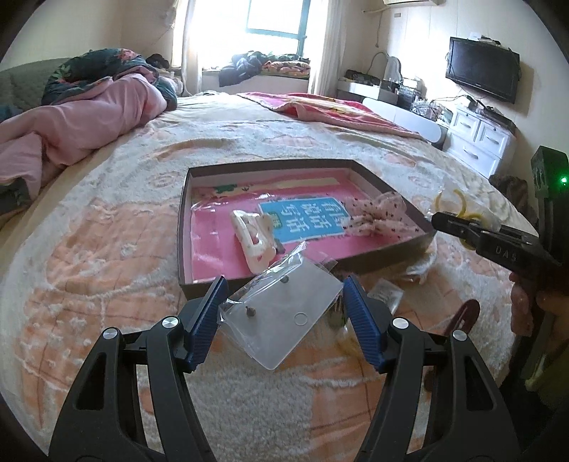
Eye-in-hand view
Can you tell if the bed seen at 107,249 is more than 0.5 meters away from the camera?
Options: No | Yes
No

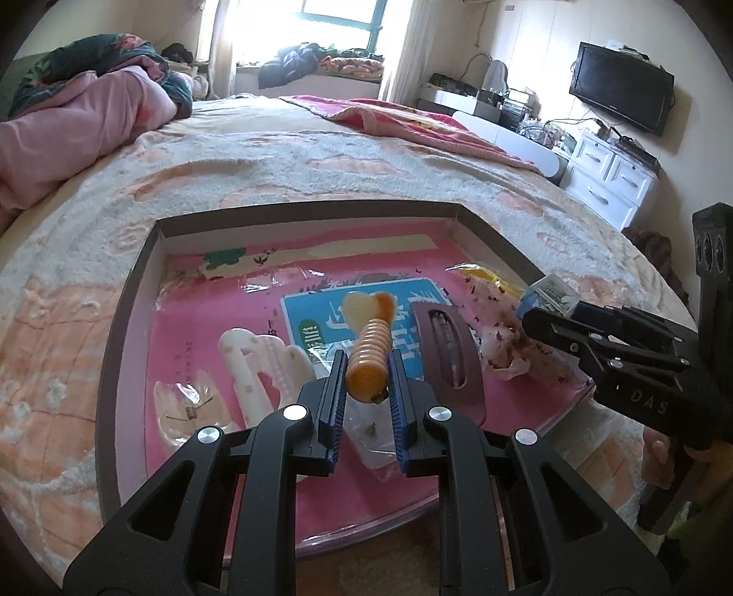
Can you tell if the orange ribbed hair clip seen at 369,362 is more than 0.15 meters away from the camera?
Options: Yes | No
No

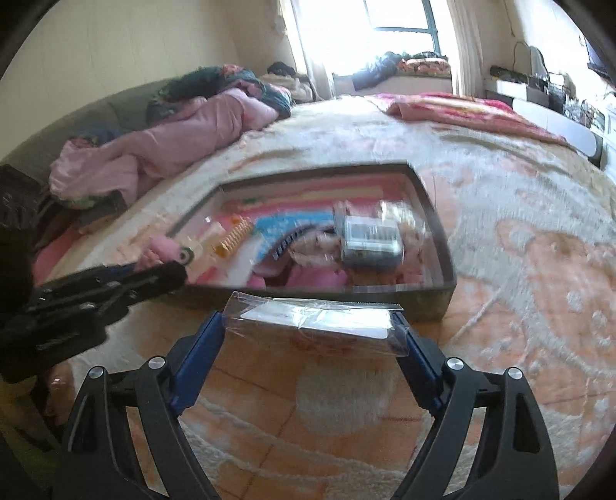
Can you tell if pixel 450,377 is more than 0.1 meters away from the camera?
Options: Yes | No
No

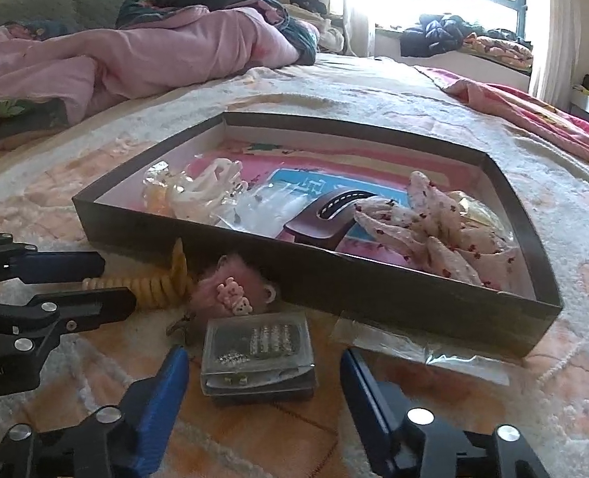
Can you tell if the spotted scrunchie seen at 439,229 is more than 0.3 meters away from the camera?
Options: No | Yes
No

